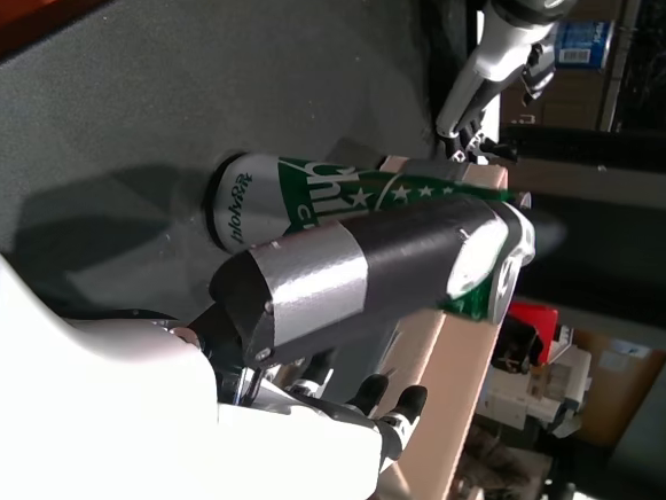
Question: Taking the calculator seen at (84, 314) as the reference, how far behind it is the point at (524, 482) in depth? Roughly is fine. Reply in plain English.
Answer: The camera can't see the calculator from here.

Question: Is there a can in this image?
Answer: Yes.

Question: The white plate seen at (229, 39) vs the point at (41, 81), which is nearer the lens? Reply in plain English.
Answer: This image doesn't seem to have a white plate in it.

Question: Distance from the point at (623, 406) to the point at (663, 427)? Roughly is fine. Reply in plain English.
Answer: roughly 11in

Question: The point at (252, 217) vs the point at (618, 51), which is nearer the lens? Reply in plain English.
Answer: I'd say the point at (252, 217).

